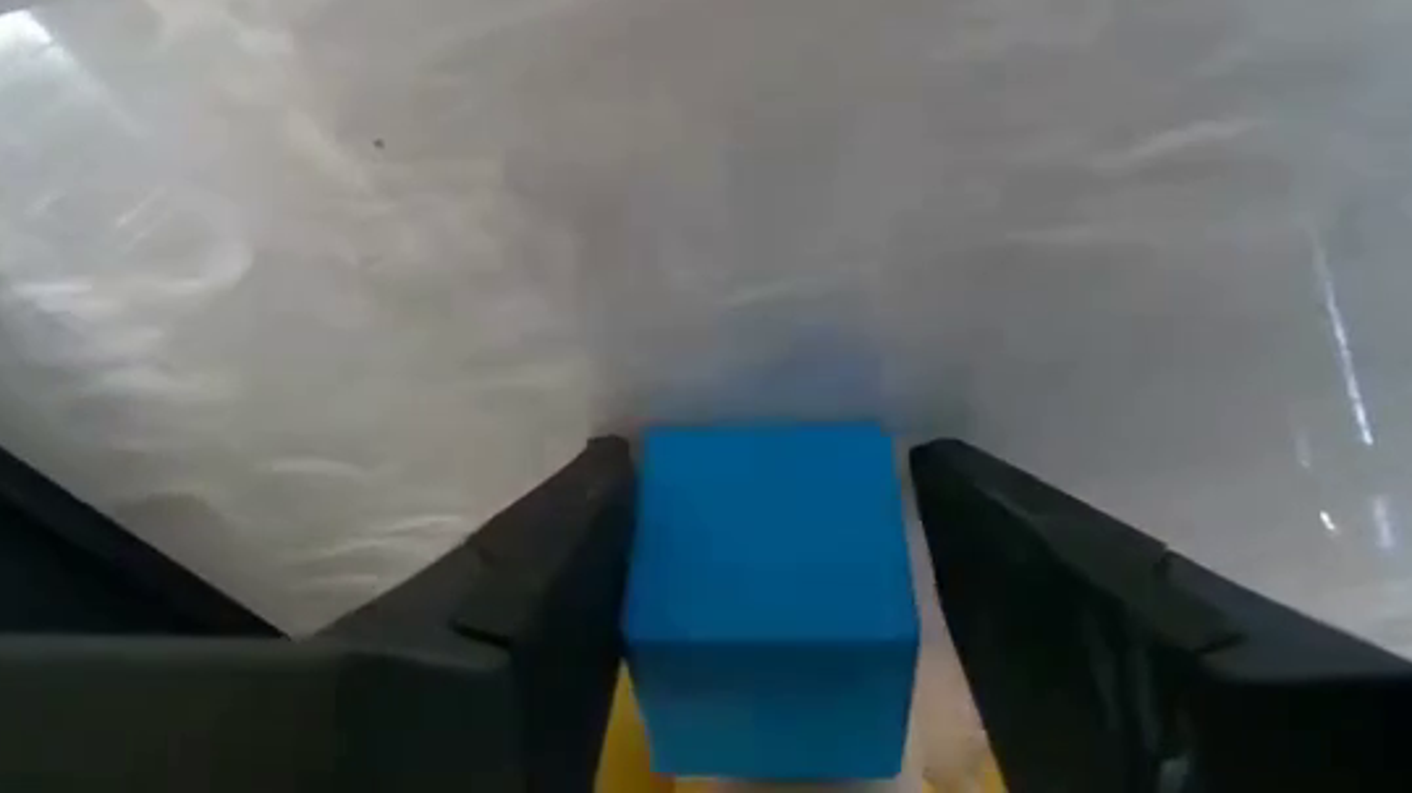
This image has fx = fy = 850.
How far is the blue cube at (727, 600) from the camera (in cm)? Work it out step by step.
Real size ≈ 2.8 cm
Opposite edges: (627, 600), (912, 600)
Apparent size = 912 - 627 = 285 px
Depth = focal length · real size / apparent size = 850 · 2.8 / 285 = 8.4 cm
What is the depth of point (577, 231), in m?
0.087
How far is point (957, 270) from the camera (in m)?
0.086
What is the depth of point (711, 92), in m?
0.076
